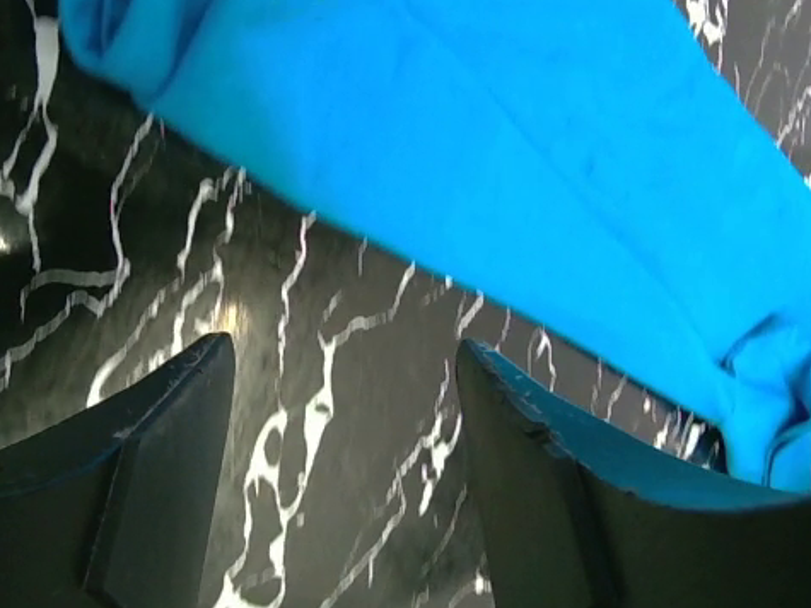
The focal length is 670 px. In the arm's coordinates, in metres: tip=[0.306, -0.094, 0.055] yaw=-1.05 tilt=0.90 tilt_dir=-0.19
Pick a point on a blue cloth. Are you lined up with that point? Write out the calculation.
Blue cloth: at (429, 50)
Going straight down, the gripper lands at: (241, 314)
Gap right in the picture ≈ 0.054 m
Gap up in the picture ≈ 0.072 m
Picture right, in the arm's axes = (cos(yaw), sin(yaw)) = (cos(-1.05), sin(-1.05)) = (0.498, -0.867)
Picture up, in the arm's axes = (-sin(yaw), cos(yaw)) = (0.867, 0.498)
Move = gap right × picture right + gap up × picture up = 0.054 × (0.498, -0.867) + 0.072 × (0.867, 0.498) = (0.089, -0.011) m
New position = tip + move = (0.306, -0.094) + (0.089, -0.011) = (0.395, -0.105) m
Length of the move = √(0.089² + (-0.011)²) = 0.090 m
Lined up (within 0.02 m)? 0.090 ≥ 0.02, so no
